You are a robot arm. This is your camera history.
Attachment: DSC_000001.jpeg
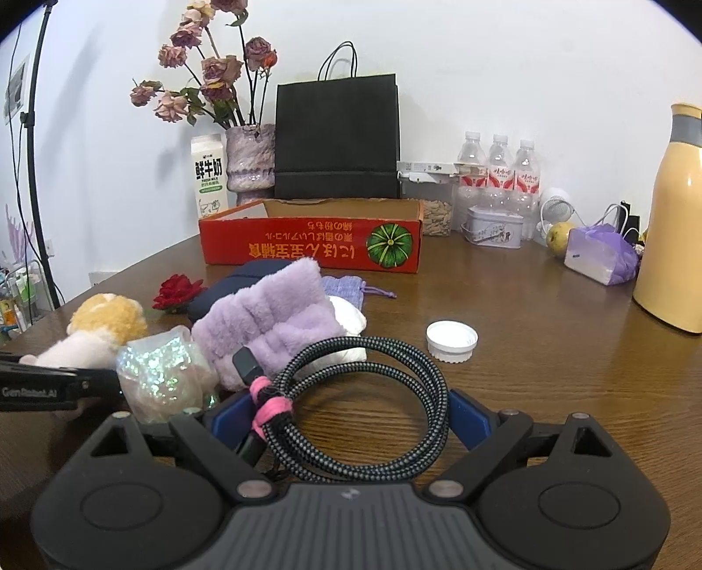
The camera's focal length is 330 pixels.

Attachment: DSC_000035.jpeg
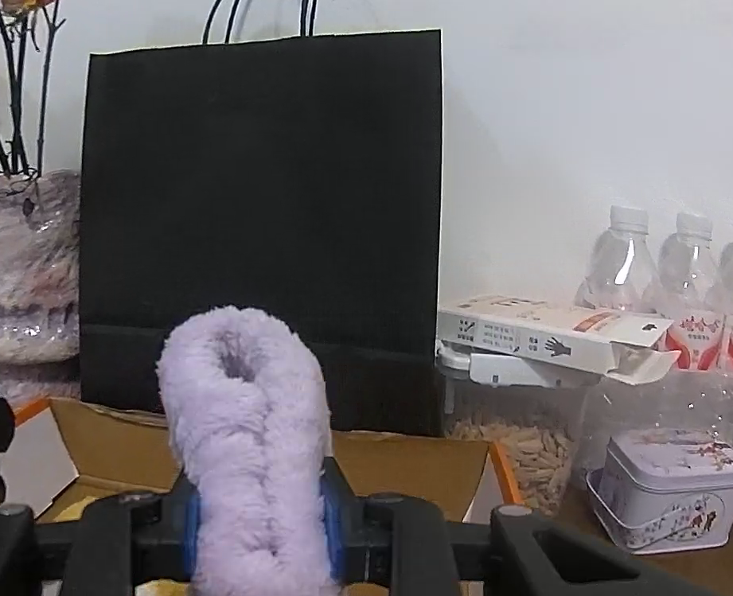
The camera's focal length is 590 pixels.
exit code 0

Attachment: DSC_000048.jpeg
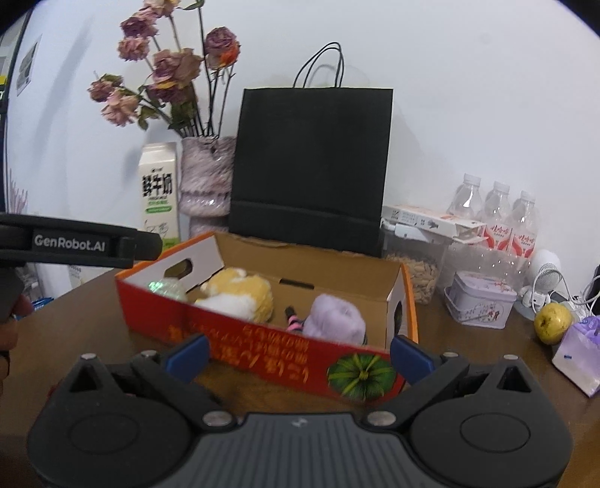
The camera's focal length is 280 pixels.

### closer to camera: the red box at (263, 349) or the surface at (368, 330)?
the red box at (263, 349)

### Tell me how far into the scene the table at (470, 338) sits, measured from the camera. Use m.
approximately 0.345 m

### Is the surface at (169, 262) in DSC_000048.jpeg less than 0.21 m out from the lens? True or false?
false

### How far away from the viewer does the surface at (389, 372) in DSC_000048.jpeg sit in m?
approximately 0.213 m

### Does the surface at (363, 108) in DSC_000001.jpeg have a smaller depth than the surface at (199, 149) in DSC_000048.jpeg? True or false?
false

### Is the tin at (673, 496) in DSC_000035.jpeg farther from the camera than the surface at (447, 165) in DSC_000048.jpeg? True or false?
false

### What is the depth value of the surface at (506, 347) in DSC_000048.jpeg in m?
approximately 0.321 m

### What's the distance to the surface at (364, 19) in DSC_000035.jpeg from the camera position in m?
approximately 0.454 m

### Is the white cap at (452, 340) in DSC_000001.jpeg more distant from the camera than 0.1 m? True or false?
true

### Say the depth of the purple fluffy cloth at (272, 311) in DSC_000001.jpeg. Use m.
approximately 0.184 m

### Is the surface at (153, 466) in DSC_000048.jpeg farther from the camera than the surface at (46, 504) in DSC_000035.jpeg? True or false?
false

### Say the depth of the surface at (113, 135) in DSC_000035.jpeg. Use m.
approximately 0.379 m

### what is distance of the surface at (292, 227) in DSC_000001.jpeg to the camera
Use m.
approximately 0.425 m

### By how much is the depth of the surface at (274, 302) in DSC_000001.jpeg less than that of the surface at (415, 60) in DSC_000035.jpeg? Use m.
0.157 m

